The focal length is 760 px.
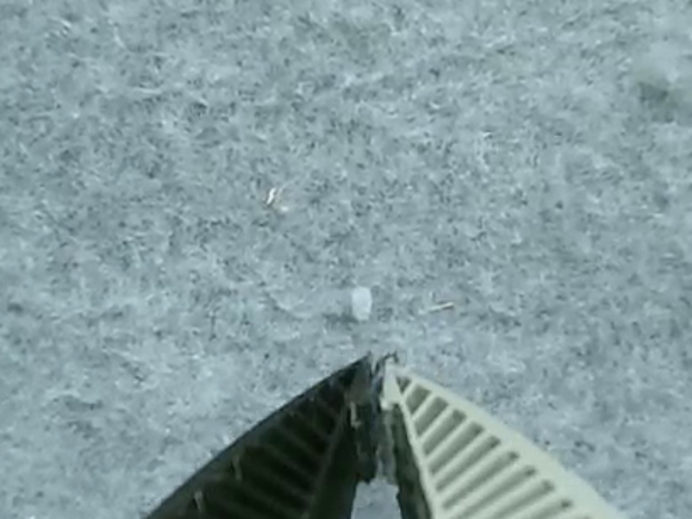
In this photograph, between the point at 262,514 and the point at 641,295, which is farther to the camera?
the point at 641,295

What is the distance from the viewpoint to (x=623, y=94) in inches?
5.28

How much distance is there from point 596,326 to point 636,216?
0.021 metres

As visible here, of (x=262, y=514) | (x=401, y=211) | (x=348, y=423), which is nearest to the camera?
(x=262, y=514)

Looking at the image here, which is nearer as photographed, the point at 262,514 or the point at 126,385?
the point at 262,514

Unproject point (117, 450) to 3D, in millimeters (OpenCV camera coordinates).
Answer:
(-45, 38, 157)

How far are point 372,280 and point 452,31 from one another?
0.048 meters

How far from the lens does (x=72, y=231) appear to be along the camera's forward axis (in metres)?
0.156

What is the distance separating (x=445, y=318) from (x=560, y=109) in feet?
0.144

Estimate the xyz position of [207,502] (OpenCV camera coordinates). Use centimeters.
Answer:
(-1.7, 3.0, 9.5)

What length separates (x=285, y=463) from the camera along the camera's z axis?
4.17 inches

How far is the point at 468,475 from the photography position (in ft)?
0.320

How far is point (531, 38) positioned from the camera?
0.137 metres

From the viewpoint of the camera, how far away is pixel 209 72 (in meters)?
0.149

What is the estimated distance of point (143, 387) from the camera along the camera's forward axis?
0.156 meters

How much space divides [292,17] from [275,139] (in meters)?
0.023

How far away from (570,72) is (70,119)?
0.096 metres

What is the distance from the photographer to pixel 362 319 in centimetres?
14.6

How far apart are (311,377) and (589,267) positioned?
0.186 ft

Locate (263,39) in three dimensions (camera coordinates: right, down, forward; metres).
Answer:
(-0.015, -0.041, 0.146)

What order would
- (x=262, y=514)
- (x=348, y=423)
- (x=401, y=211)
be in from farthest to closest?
(x=401, y=211)
(x=348, y=423)
(x=262, y=514)

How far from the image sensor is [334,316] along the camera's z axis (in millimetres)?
147

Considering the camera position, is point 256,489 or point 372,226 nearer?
point 256,489
